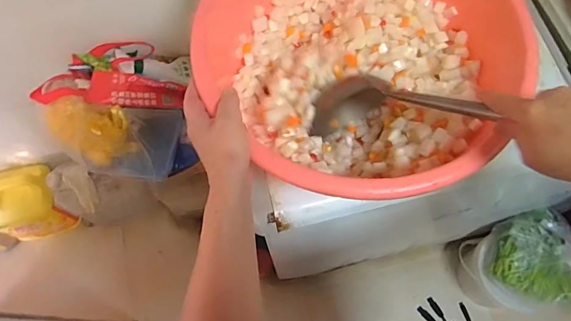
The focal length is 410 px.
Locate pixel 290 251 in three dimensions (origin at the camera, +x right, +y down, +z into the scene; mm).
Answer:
(19, 325, 1467)

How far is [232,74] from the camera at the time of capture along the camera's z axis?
62.9 centimetres

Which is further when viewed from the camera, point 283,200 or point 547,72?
point 547,72

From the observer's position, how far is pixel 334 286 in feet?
4.873

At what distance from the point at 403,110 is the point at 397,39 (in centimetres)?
13.2

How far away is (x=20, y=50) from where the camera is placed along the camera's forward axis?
106.5cm

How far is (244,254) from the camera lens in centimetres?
43.8

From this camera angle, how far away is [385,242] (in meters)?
1.361

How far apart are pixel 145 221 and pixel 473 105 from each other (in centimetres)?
135.3

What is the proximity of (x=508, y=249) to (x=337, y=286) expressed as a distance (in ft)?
1.887

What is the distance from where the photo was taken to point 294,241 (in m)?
1.460

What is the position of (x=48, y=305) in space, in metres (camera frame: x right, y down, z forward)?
(-0.872, 0.535, 1.510)

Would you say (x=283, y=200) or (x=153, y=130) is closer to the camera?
(x=283, y=200)

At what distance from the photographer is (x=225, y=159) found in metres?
0.434

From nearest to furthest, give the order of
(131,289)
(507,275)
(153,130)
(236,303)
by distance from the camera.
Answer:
(236,303)
(153,130)
(507,275)
(131,289)

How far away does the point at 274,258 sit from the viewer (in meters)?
1.491

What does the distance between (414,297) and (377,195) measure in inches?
48.02

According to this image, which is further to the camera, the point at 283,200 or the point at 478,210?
the point at 478,210

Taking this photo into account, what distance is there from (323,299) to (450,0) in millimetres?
1159

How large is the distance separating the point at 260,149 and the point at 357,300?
3.931 ft

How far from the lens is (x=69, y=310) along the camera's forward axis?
1.513 meters

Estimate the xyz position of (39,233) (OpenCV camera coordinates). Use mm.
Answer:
(-904, 268, 1516)

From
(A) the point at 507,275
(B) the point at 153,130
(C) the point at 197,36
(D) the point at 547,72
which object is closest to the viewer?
(C) the point at 197,36
